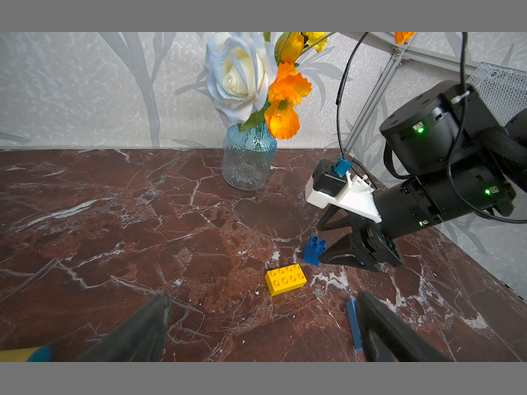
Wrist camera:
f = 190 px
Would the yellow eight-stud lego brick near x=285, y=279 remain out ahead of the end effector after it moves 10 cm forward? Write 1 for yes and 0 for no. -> 1
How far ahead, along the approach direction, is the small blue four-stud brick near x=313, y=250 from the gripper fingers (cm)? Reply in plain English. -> 20.3 cm in the pointing direction.
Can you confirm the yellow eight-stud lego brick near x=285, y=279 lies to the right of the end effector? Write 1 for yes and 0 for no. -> 1
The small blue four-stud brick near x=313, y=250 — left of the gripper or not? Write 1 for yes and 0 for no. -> 0
